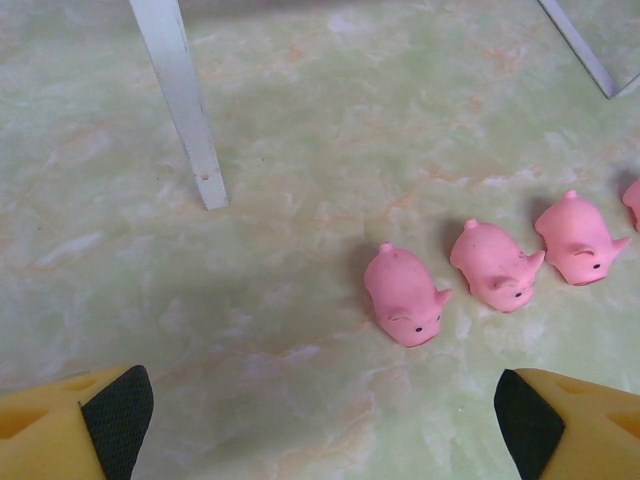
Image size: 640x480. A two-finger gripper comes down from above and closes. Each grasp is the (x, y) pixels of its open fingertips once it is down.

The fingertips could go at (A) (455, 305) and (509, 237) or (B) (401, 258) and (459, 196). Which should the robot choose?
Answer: A

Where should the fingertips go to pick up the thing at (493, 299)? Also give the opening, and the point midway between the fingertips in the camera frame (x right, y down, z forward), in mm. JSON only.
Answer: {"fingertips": [[480, 196], [495, 360]], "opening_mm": 90, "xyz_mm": [88, 17, 205]}

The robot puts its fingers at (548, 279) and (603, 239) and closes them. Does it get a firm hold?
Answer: Yes

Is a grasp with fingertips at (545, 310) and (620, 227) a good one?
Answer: Yes

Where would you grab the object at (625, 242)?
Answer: [[516, 194], [614, 305]]

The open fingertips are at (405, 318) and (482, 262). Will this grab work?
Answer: No

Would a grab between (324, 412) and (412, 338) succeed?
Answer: No

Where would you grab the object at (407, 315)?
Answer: [[354, 329], [436, 270]]

